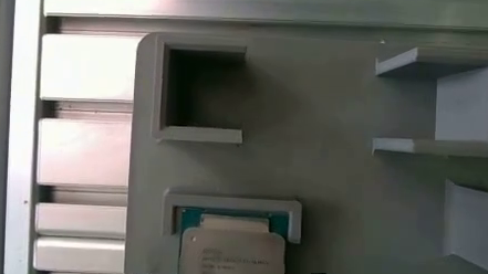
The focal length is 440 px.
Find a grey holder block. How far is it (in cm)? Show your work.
Location: (471, 83)
Edge pixels: (438, 153), (442, 49)
Apparent span = sqrt((442 - 438)^2 + (153 - 49)^2) = 104 px
Real span ≈ 3.8 cm
Depth = focal length * real span / apparent span = 440 * 3.8 / 104 = 16.1 cm
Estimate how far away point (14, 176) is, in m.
0.206
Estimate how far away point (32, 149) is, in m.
0.206
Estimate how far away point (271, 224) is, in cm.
18.4
